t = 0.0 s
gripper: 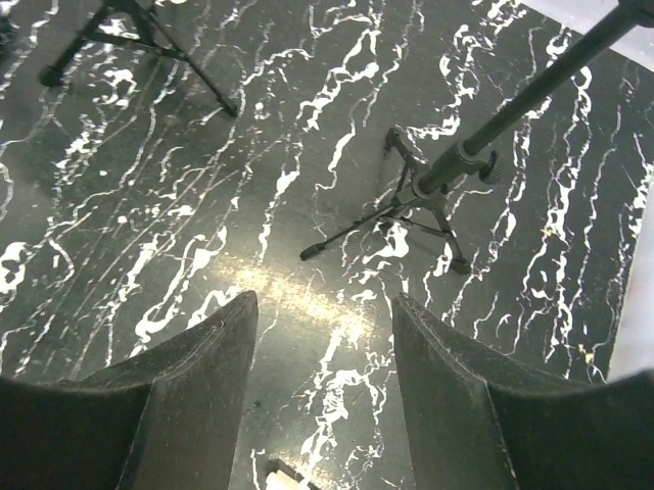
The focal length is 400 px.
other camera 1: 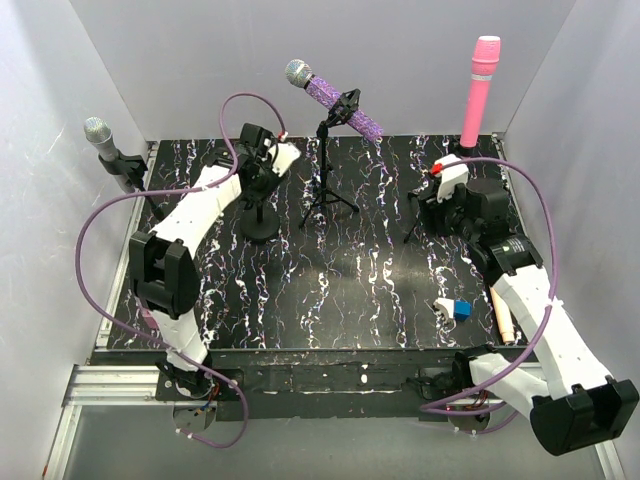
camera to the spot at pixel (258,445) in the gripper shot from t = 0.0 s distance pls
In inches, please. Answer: 13.6 inches
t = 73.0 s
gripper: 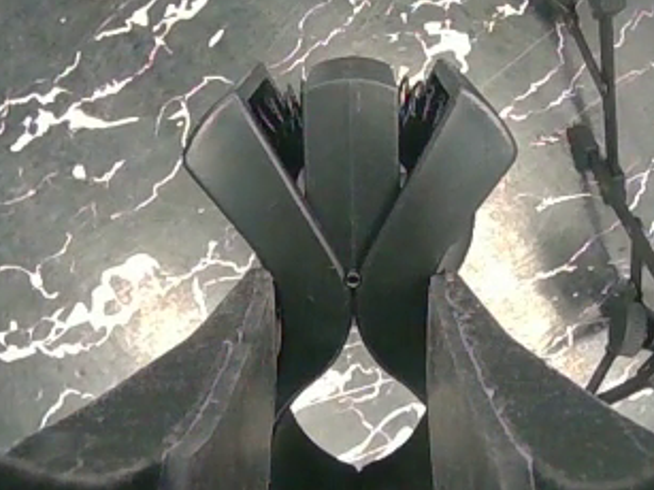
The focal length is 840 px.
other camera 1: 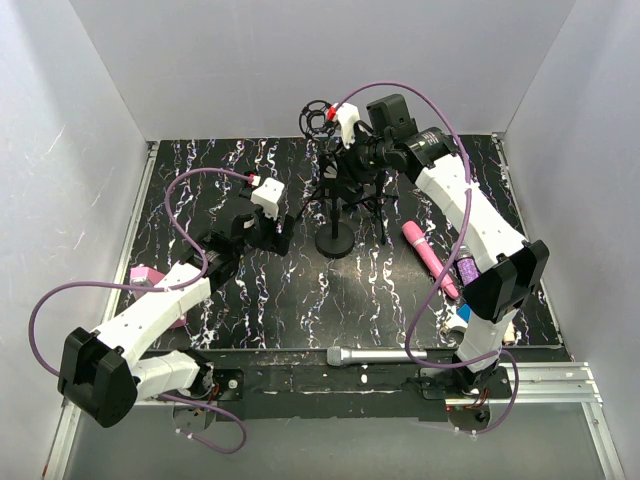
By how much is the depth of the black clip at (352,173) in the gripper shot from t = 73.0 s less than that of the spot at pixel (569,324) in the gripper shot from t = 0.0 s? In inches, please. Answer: 11.1 inches
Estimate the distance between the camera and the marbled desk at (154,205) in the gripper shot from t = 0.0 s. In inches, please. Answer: 14.7 inches
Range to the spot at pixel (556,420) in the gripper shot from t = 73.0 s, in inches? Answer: 3.2 inches
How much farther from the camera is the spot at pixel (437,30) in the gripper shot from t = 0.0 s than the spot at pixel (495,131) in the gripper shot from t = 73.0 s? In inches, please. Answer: 13.2 inches
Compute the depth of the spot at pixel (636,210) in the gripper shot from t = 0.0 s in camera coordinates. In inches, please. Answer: 18.1 inches
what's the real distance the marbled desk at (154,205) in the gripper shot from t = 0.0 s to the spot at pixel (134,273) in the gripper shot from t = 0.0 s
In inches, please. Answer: 2.5 inches
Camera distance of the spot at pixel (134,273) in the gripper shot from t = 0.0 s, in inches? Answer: 14.1 inches
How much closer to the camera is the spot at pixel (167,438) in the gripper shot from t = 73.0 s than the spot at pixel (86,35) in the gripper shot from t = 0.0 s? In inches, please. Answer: 10.7 inches
